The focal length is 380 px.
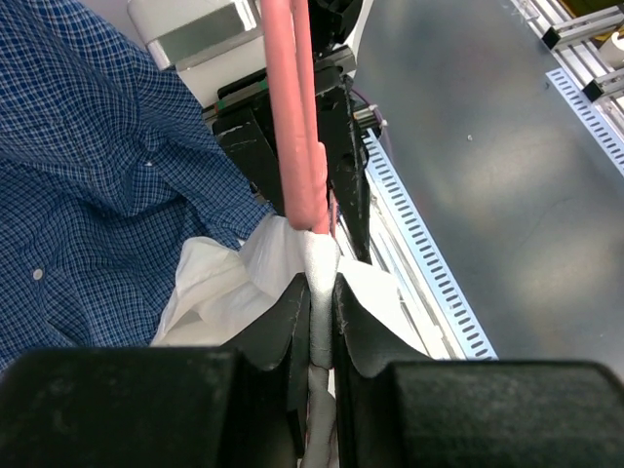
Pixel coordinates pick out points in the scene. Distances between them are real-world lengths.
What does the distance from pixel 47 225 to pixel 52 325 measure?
0.124 metres

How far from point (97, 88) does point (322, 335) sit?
0.280m

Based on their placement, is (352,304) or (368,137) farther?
(368,137)

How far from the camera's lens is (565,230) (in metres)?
0.560

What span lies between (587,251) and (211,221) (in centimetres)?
54.0

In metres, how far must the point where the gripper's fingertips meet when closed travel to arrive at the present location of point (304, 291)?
0.026

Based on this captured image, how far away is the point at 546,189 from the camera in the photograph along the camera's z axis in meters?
0.582

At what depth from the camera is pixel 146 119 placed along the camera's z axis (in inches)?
14.30

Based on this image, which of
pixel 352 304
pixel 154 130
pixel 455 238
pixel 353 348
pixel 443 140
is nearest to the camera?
pixel 353 348

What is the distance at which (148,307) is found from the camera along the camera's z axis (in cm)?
45.5

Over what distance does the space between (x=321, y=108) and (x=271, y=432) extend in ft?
0.488

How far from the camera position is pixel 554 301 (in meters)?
0.521

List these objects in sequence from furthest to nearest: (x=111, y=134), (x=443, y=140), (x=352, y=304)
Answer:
1. (x=443, y=140)
2. (x=111, y=134)
3. (x=352, y=304)

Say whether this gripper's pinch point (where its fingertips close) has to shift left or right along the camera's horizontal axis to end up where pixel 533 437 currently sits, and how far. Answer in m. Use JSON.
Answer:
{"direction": "right", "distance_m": 0.016}

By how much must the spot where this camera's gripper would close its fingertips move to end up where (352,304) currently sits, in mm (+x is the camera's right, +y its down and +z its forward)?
(9, 1, -41)

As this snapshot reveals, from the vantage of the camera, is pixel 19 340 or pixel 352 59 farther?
pixel 19 340

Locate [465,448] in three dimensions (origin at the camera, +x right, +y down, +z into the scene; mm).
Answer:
(12, 17, 29)

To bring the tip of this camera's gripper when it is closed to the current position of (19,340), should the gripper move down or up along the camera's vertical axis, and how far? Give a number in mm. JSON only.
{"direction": "down", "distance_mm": 105}

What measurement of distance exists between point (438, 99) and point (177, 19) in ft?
1.904

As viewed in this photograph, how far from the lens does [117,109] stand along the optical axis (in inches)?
12.64

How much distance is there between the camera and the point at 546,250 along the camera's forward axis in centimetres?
54.7

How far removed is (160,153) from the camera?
45.0 centimetres

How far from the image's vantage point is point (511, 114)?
62.9 cm

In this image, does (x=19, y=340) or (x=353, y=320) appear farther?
(x=19, y=340)

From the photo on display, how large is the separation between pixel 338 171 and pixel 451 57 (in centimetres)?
58.9

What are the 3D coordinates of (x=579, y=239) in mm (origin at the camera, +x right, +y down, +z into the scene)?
(387, 7, 556)

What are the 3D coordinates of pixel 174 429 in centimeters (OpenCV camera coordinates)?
(-1.2, 1.6, 3.1)
